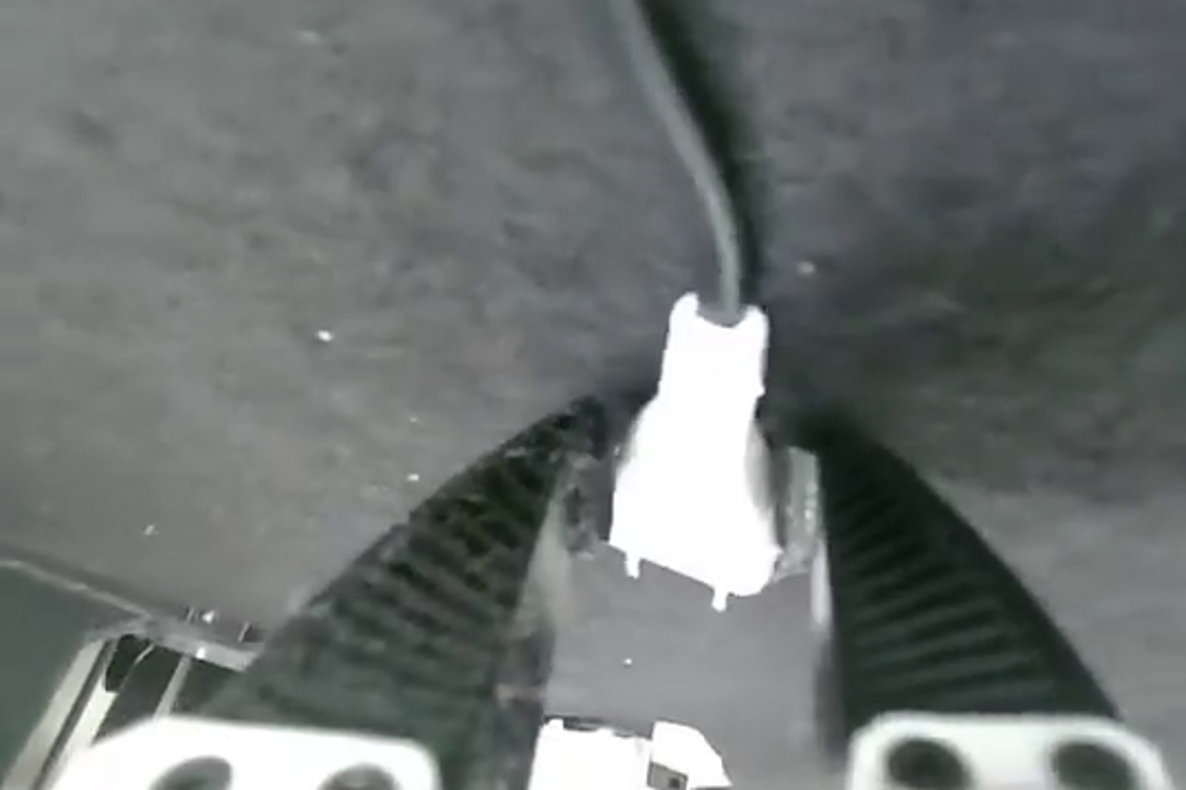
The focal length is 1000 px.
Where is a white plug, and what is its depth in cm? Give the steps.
Position in the image: (703, 476)
Edge pixels: (625, 445), (768, 455)
Size in pixels = √((768 - 625)² + (455 - 445)²) = 143 px
Actual size ≈ 1.7 cm
Distance = focal length · actual size / size in pixels = 1000 · 1.7 / 143 = 11.9 cm
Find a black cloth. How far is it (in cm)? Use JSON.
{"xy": [1101, 119], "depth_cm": 7.3}
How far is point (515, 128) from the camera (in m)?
0.09
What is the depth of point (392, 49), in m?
0.08
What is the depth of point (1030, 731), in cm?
8.1
